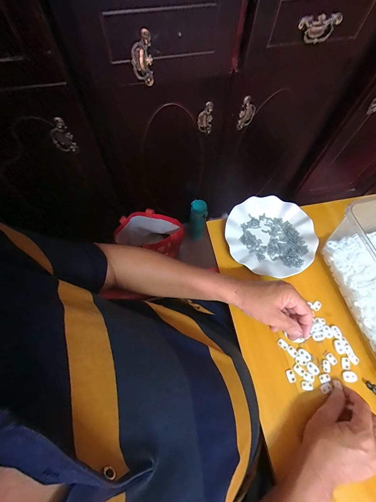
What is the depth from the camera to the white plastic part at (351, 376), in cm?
39.7
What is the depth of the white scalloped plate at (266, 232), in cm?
49.6
